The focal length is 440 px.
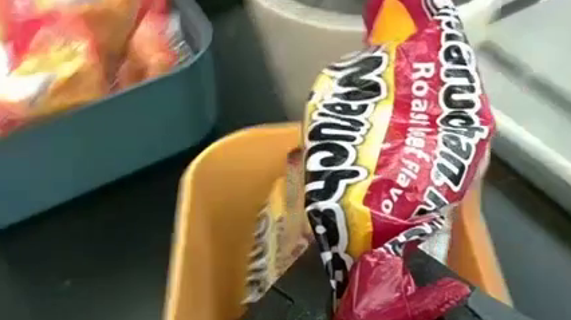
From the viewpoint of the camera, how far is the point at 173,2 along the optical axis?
12.88 inches

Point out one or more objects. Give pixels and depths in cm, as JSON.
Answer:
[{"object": "red noodle packet", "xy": [404, 145], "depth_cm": 8.6}]

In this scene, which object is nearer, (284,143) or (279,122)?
(284,143)

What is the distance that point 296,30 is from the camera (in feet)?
0.648

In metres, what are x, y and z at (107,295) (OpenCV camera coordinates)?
(-0.105, 0.081, 0.266)

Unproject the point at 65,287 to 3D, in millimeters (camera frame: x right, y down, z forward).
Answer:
(-132, 77, 273)

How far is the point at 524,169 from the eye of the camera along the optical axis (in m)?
0.285

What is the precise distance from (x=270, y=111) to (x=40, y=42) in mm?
165

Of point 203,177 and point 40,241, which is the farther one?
point 40,241

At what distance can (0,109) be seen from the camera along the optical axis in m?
0.233

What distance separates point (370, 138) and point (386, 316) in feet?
0.117

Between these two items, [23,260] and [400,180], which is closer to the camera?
[400,180]

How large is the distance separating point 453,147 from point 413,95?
15mm

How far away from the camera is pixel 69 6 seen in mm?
245

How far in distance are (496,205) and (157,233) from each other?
22.4 centimetres

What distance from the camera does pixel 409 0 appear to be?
0.358 ft

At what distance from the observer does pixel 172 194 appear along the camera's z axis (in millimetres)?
311

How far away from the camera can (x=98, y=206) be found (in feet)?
1.019
